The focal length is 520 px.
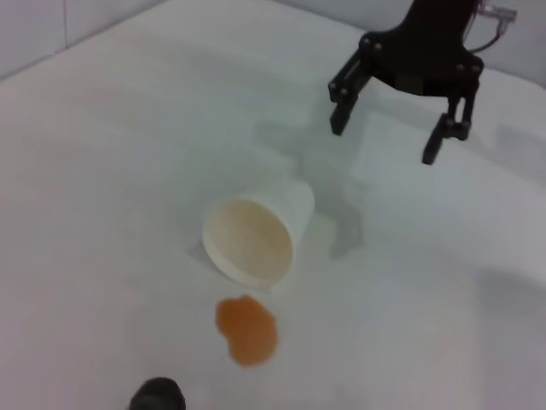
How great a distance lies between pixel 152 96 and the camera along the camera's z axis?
57.1 cm

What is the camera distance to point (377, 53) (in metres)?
0.384

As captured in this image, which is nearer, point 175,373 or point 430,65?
point 175,373

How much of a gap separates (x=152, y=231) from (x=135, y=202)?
0.127 feet

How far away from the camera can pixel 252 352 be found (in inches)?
13.52

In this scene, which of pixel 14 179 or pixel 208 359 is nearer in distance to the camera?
pixel 208 359

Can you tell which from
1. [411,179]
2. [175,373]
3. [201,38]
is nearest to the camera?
[175,373]

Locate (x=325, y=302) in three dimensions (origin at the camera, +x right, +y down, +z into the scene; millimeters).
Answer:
(44, 72, 390)

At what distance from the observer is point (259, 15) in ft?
2.726

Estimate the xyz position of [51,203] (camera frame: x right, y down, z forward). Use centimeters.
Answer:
(-17.0, -0.3, 41.3)

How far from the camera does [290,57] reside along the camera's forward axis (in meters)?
0.728

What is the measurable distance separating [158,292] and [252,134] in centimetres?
24.0

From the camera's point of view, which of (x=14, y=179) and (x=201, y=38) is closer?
(x=14, y=179)

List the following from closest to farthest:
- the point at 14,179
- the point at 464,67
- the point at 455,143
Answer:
the point at 464,67, the point at 14,179, the point at 455,143

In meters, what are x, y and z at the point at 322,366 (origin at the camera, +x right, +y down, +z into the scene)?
(0.037, 0.105, 0.347)

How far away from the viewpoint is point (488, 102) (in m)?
0.743

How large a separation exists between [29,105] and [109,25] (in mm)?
225

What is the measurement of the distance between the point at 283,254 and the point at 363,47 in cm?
16.6

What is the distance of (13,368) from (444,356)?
0.282m

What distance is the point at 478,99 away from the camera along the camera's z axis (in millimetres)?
744

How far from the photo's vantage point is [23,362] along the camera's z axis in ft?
1.008

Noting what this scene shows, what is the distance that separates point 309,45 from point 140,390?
61.0 centimetres

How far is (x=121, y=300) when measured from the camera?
1.165 ft
